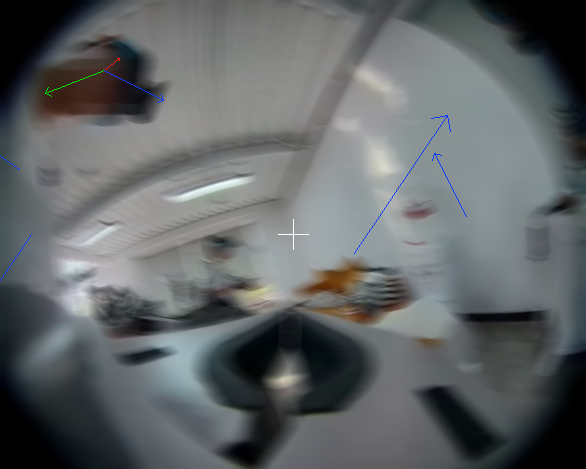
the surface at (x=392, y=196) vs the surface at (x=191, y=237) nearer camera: The surface at (x=392, y=196)
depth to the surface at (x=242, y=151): 1.72 meters
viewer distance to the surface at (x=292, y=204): 3.31 meters
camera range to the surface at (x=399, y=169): 0.98 meters
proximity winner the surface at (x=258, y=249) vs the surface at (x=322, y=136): The surface at (x=322, y=136)
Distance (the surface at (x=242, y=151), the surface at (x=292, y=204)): 1.79 meters
